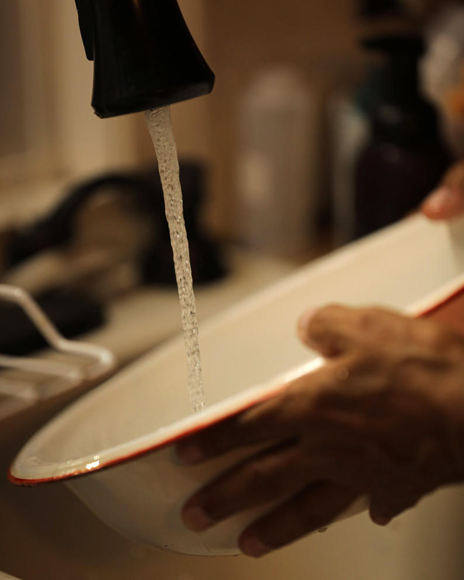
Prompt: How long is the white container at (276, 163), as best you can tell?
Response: approximately 193 mm

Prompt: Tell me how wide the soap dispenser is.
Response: approximately 66 mm

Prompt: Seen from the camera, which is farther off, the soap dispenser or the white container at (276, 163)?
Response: the white container

